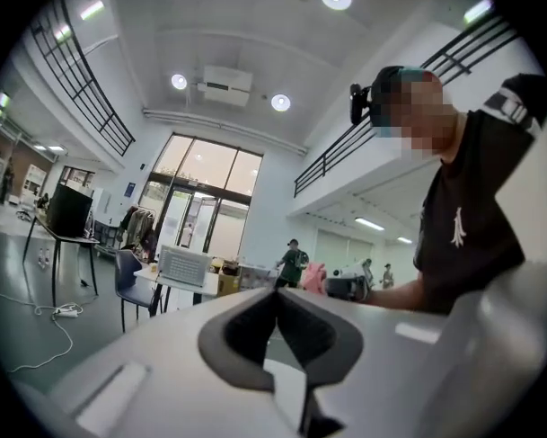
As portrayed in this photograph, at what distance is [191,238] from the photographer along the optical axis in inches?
141.06

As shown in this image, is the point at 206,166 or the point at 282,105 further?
the point at 206,166

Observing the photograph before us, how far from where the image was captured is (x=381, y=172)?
1517 mm

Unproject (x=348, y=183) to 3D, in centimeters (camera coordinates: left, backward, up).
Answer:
(-122.8, -202.6, 58.1)

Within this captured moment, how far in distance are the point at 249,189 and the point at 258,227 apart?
1.388 metres

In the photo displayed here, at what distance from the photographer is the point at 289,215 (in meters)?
4.148

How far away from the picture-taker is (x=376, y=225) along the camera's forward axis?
10.190ft

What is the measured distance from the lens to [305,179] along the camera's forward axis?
3888 mm

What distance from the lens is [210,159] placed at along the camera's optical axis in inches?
166.85

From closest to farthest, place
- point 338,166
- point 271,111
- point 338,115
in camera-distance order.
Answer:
point 338,166 < point 338,115 < point 271,111

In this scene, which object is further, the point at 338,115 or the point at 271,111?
the point at 271,111

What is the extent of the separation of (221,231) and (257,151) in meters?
3.136

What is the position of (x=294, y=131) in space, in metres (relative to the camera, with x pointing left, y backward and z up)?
(-0.731, -4.294, 3.108)

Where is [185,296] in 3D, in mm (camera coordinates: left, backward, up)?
(1624, -2026, -1424)

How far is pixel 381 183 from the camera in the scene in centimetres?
207.4

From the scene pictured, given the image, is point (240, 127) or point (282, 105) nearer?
point (282, 105)

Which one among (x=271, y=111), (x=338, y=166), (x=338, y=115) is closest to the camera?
(x=338, y=166)

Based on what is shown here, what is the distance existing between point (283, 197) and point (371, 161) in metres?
2.950

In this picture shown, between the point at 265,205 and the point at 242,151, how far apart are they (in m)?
2.319

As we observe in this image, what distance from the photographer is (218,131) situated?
13.181 feet

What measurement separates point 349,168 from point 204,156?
14.773 ft

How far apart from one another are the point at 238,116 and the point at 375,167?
15.004ft

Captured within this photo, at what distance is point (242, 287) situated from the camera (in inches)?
118.61
